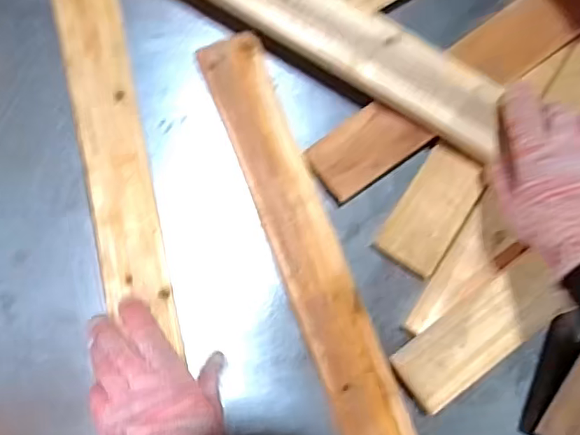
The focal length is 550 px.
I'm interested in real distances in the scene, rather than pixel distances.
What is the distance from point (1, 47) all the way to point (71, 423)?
0.355 metres

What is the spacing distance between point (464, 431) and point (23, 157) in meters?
0.478

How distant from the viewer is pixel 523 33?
55.0 centimetres

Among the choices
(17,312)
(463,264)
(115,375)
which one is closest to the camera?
(115,375)

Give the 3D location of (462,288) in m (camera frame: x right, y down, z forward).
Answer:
(0.153, 0.066, 0.505)

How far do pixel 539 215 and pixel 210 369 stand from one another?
0.290m

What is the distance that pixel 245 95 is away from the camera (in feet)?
1.671

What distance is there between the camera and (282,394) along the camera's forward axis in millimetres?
481

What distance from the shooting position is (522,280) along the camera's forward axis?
1.651 ft

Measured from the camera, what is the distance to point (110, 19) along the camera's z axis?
0.510m

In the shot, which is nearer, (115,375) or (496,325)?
(115,375)

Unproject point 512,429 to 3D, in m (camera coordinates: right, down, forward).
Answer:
(0.201, 0.195, 0.501)

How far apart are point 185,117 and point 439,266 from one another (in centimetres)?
27.4

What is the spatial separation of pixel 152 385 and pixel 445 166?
33.1 cm

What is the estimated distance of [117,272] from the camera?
465mm

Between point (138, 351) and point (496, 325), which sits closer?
point (138, 351)

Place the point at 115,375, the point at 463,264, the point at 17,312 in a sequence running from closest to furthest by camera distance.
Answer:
the point at 115,375 < the point at 17,312 < the point at 463,264

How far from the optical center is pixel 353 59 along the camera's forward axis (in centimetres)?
50.0

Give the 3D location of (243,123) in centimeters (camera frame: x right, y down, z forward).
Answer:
(-4.4, -8.4, 50.6)

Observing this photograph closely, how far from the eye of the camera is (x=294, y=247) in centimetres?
49.3

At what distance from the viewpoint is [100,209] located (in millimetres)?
472

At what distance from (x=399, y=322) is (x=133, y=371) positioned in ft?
0.789

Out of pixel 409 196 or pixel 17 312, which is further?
pixel 409 196
